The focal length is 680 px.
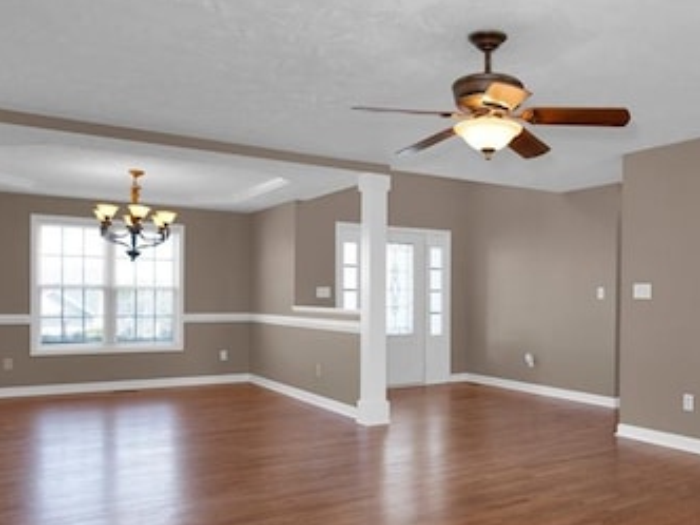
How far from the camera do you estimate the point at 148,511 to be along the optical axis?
395 cm

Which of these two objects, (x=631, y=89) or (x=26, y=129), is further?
(x=26, y=129)

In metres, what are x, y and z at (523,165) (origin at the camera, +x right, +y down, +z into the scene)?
(1.56, -0.87, 5.99)

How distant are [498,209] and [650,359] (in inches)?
160

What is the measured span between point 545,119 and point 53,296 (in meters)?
7.21

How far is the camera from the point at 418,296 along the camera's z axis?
909cm

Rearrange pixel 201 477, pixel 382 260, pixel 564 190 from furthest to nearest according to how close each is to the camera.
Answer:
pixel 564 190 > pixel 382 260 > pixel 201 477

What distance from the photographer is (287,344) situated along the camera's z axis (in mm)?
8361

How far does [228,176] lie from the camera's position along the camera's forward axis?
7.21 meters

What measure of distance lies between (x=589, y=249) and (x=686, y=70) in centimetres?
419

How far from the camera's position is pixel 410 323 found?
902 centimetres

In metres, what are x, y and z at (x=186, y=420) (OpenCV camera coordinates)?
(-1.50, 1.51, 6.73)

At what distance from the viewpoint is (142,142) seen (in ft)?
17.9

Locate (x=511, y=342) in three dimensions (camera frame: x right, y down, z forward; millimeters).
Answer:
(2094, 1038, 8569)

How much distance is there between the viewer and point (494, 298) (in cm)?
893

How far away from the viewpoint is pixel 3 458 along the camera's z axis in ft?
17.5

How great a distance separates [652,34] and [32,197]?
24.6ft

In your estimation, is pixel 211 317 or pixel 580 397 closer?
pixel 580 397

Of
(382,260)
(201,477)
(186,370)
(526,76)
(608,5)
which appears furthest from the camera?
(186,370)

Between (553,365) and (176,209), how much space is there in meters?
5.20

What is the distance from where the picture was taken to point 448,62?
11.9 feet

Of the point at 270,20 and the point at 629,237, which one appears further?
the point at 629,237

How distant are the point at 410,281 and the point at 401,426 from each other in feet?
10.4
